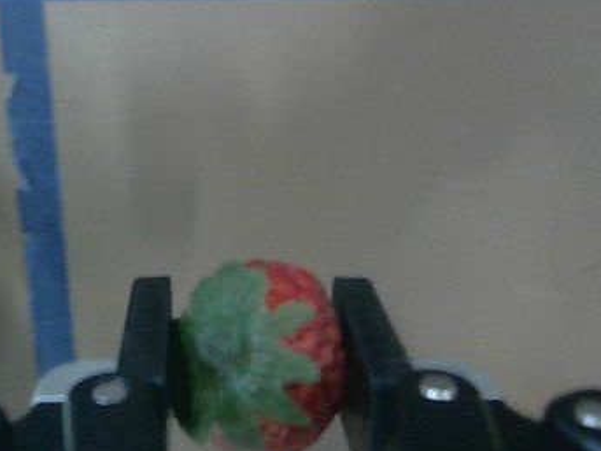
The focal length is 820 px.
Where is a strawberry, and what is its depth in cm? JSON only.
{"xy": [260, 329], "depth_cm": 12.7}
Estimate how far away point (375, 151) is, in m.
0.17
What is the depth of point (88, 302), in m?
0.19
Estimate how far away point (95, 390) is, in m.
0.11
